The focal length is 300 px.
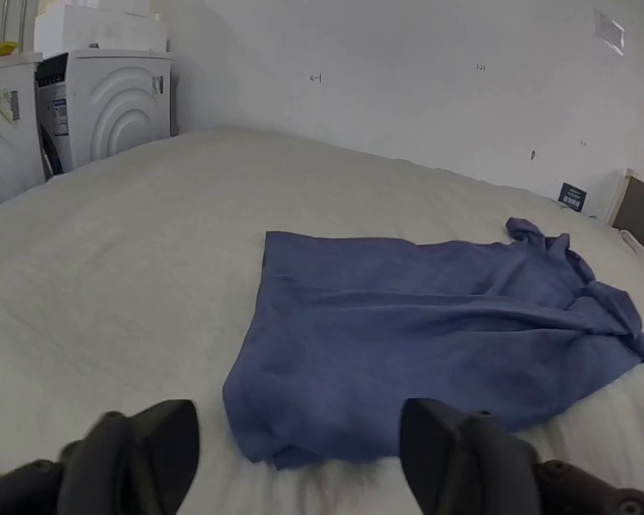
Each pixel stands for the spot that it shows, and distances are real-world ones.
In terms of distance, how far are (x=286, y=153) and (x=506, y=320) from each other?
2.283 ft

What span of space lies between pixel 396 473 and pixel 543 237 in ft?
1.786

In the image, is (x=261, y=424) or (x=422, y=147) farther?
(x=422, y=147)

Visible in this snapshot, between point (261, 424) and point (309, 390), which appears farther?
point (309, 390)

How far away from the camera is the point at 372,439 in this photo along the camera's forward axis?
15.9 cm

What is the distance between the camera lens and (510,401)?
205 millimetres

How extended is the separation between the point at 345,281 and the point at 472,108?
1.121 meters

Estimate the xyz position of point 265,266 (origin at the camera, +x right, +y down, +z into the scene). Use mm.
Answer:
(-62, 9, 324)

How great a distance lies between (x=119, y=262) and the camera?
0.286 metres

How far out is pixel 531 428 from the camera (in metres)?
0.189

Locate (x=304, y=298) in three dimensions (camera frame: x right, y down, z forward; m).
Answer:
(-0.017, 0.040, 0.287)

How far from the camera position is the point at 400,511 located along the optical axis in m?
0.137

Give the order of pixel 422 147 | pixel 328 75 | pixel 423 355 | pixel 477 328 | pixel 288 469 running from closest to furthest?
1. pixel 288 469
2. pixel 423 355
3. pixel 477 328
4. pixel 328 75
5. pixel 422 147

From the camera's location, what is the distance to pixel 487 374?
0.739 ft

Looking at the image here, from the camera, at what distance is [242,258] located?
1.094ft

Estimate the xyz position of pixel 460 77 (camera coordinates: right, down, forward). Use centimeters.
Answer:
(56.4, -72.2, 97.4)

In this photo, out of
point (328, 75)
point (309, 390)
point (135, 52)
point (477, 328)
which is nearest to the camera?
point (309, 390)

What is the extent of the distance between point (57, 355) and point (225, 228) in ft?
0.853

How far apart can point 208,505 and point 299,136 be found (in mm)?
1242

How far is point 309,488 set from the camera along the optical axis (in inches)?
5.71

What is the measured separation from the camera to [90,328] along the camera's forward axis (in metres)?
0.204

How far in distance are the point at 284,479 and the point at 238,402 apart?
0.192 feet

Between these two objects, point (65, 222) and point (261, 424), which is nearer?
point (261, 424)
